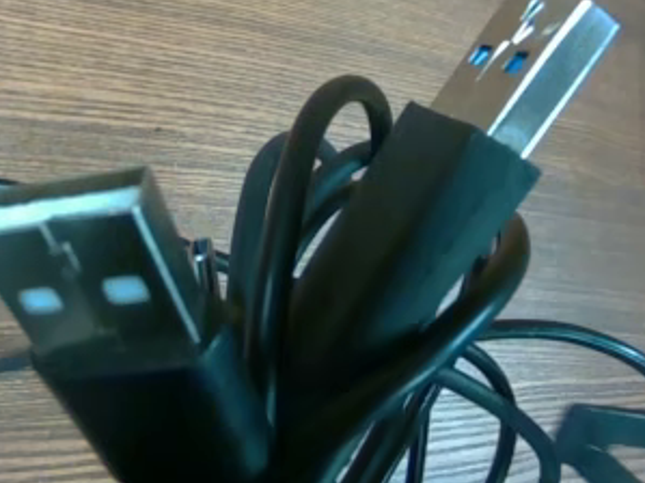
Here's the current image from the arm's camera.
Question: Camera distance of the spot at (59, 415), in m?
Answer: about 0.265 m

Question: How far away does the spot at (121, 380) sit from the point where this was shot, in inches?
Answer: about 2.8 in

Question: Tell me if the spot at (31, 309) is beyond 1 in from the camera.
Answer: yes

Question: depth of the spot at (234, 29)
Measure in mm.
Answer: about 317 mm

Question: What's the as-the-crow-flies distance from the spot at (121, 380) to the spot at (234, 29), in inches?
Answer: about 10.7 in

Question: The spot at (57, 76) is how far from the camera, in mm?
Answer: about 270 mm

